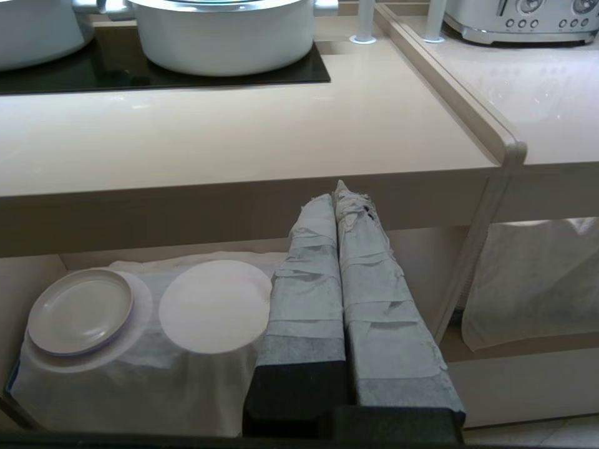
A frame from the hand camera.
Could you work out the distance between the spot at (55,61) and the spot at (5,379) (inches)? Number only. 23.2
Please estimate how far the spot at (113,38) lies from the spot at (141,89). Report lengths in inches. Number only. 10.3
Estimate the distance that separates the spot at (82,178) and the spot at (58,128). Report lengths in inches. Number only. 5.5
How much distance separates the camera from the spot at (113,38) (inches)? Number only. 31.8
